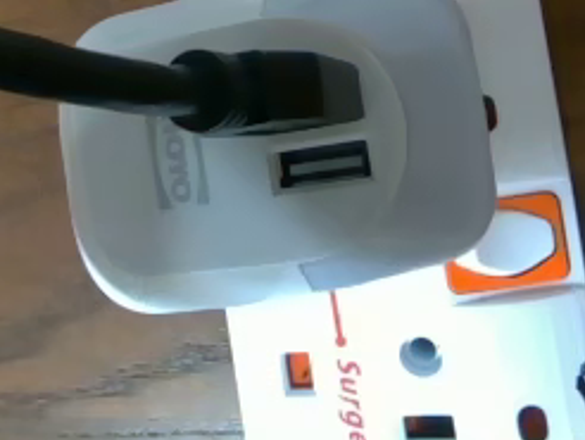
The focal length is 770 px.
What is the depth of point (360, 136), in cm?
10.8
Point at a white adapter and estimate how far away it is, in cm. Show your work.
Pixel: (224, 220)
Opposite edges: (68, 174), (483, 109)
Apparent span = sqrt((483 - 68)^2 + (174 - 109)^2) = 420 px
True span ≈ 6.5 cm
Distance = focal length * true span / apparent span = 770 * 6.5 / 420 = 11.9 cm
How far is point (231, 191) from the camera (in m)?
0.115
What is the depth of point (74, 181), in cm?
12.8
